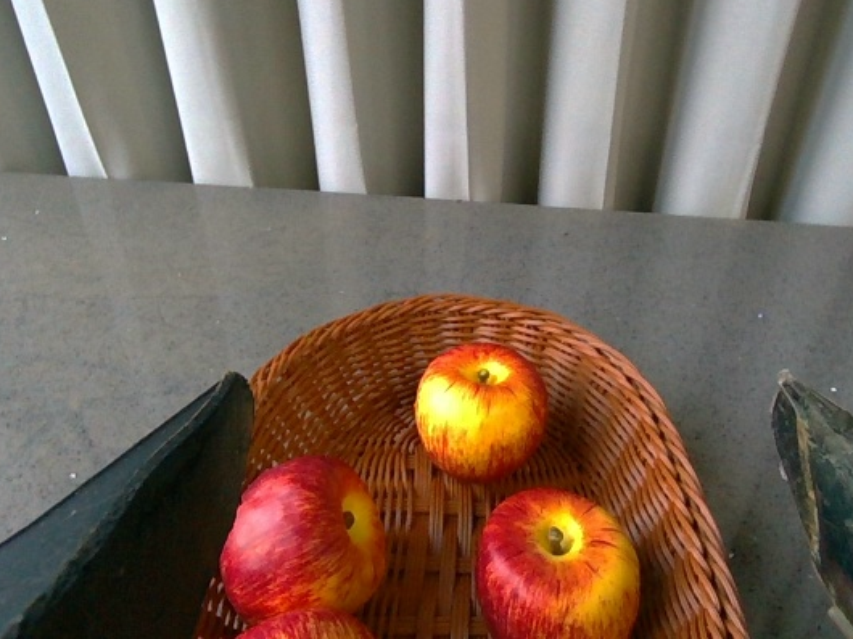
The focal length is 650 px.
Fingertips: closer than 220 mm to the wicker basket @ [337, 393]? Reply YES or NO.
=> NO
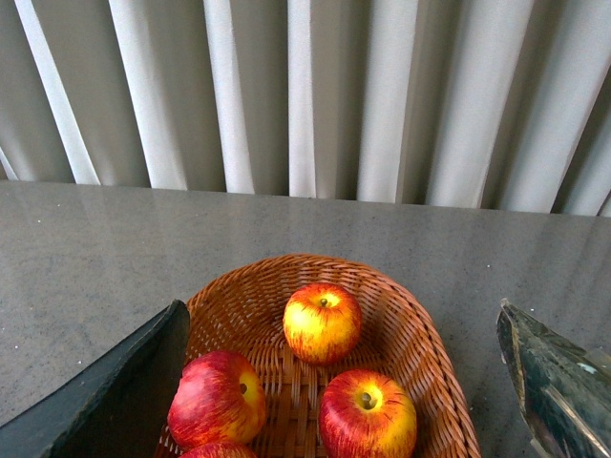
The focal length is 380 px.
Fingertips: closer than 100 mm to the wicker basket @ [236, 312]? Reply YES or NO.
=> NO
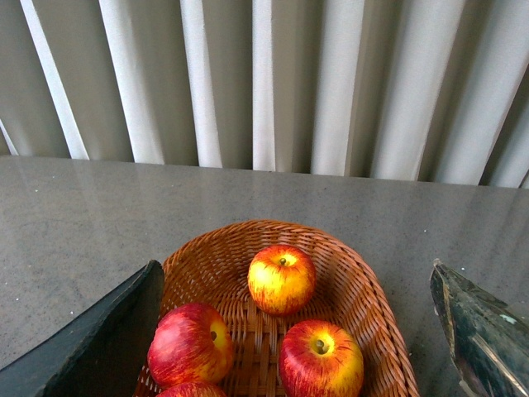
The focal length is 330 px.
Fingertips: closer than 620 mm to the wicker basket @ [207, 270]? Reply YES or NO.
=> YES
